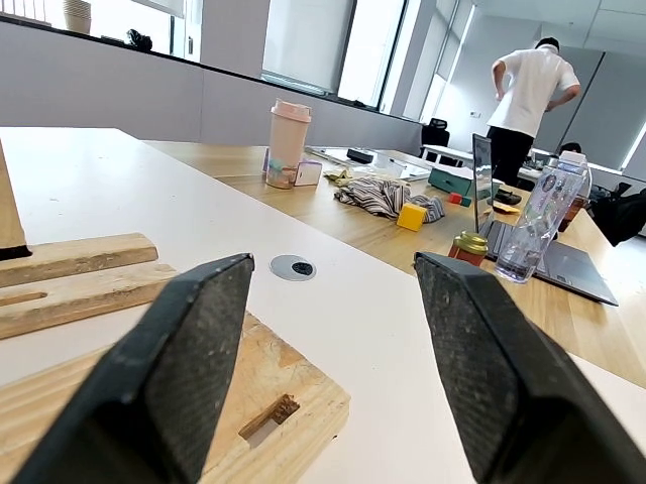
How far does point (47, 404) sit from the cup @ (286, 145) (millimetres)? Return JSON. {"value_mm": 615}
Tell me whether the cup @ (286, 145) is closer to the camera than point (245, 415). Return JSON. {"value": false}
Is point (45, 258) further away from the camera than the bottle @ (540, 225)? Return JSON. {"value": false}
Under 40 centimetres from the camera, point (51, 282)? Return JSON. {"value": true}
